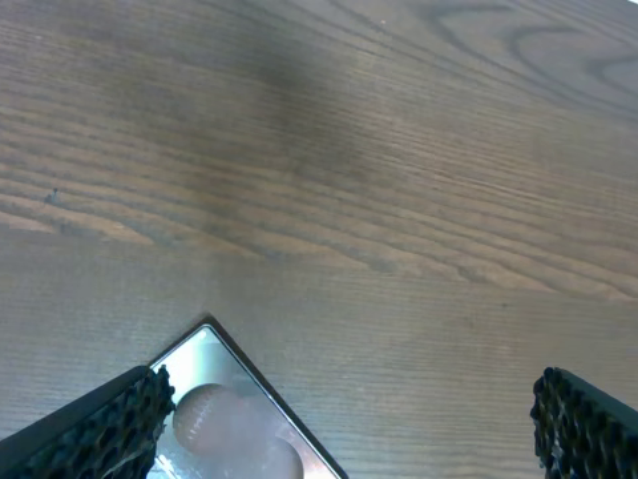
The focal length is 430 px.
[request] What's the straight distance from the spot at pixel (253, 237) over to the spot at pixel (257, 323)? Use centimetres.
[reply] That's roughly 6.4 cm.
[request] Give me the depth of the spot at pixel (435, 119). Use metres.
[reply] 0.382 m, roughly.
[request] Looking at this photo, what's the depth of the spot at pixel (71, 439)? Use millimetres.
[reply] Its depth is about 68 mm.
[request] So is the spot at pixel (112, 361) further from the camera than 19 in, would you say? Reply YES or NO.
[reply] NO
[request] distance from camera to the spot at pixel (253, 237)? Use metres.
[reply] Approximately 0.328 m.
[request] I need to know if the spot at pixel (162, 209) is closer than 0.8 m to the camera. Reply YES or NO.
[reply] YES
